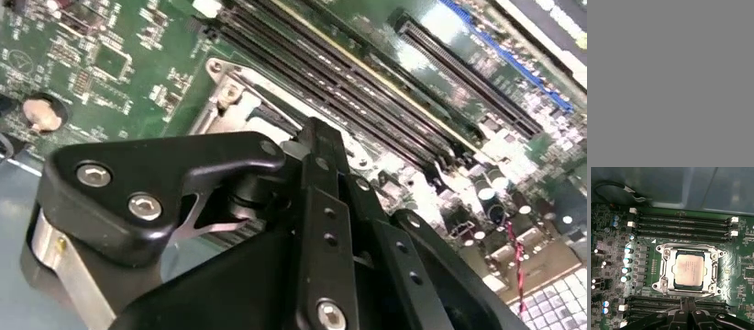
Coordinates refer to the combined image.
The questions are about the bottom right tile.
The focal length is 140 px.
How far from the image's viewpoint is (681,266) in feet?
0.628

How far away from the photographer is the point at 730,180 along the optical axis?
129 millimetres

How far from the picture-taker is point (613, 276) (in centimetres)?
20.0

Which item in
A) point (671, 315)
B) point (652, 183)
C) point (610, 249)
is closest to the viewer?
point (671, 315)

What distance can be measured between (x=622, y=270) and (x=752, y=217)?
21.1cm

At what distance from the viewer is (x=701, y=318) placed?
0.329ft

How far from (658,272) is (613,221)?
10.3 centimetres

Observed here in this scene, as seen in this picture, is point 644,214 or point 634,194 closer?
point 634,194

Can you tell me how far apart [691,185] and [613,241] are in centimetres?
13.6

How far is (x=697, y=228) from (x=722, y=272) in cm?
7.6

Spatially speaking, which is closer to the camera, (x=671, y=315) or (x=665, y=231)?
(x=671, y=315)

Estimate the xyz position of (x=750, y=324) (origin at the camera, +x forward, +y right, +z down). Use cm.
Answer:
(9.2, 5.6, 5.5)

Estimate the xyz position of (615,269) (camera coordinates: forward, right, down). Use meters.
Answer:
(0.201, -0.084, 0.031)

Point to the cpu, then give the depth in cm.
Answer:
(689,269), 19.0 cm

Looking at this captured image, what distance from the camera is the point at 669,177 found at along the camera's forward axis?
14.1cm

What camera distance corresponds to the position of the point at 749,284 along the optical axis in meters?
0.194

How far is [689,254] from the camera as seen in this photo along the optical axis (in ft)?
0.639

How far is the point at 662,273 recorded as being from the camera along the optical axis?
0.195 meters
